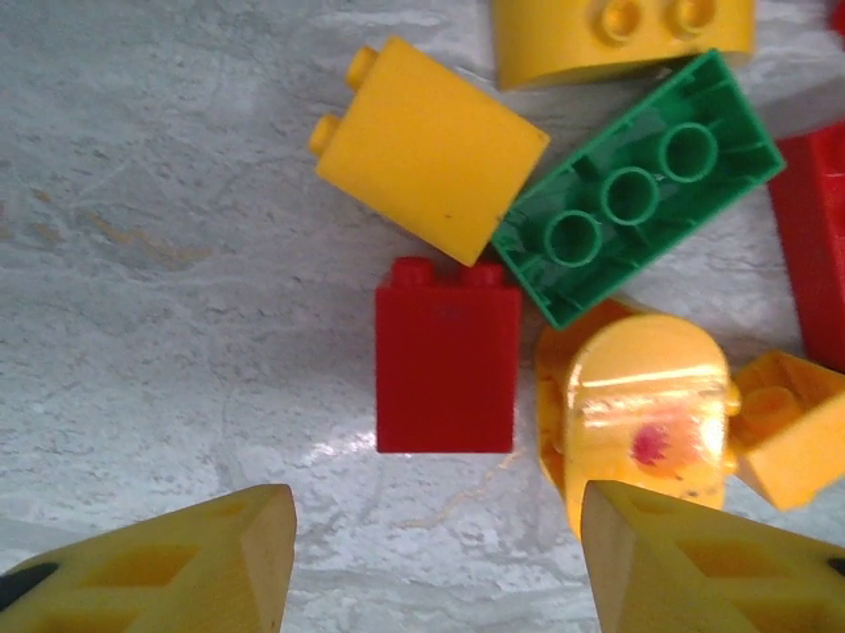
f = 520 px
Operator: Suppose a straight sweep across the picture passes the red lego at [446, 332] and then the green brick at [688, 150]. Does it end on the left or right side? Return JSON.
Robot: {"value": "right"}
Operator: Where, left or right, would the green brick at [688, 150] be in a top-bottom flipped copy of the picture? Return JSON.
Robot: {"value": "right"}
